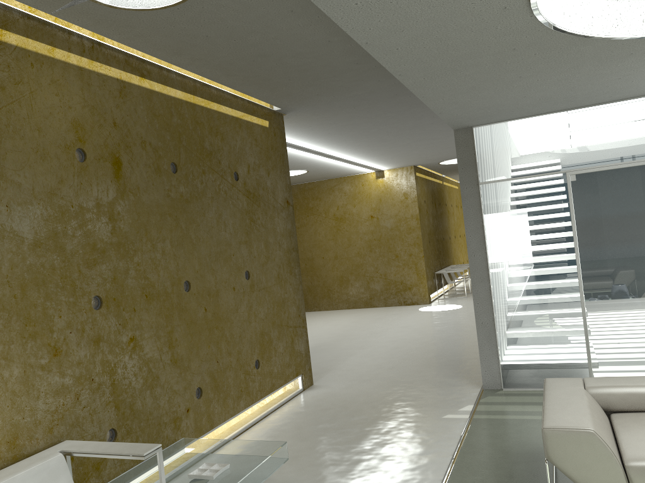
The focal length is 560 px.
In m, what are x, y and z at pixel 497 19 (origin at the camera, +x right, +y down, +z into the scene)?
(0.88, -1.12, 2.81)

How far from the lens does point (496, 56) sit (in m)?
3.44

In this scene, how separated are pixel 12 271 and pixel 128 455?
1.24 metres

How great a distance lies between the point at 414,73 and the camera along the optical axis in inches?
141

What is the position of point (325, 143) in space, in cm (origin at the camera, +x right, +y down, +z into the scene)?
(5, -159, 901)

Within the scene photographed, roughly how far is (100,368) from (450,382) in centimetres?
385

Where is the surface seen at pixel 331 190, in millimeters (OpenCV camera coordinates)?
(213, -1268, 13972)

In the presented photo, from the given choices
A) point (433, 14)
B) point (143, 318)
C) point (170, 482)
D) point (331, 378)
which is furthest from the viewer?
point (331, 378)

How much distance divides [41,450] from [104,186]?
174cm

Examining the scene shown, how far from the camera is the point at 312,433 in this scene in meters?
4.99

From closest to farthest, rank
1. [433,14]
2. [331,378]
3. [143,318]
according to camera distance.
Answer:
[433,14], [143,318], [331,378]

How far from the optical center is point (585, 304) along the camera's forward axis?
533 cm

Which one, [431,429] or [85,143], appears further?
[431,429]

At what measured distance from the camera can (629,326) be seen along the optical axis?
520cm

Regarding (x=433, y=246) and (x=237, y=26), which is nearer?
(x=237, y=26)

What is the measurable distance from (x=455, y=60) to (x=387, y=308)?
10235 mm

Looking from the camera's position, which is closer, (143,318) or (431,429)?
(143,318)

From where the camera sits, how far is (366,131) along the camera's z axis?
8406mm

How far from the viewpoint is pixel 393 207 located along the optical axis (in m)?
13.4

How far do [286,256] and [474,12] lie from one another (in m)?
4.13

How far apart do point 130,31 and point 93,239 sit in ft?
4.83

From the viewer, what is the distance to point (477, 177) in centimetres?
571

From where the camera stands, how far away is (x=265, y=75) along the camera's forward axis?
205 inches
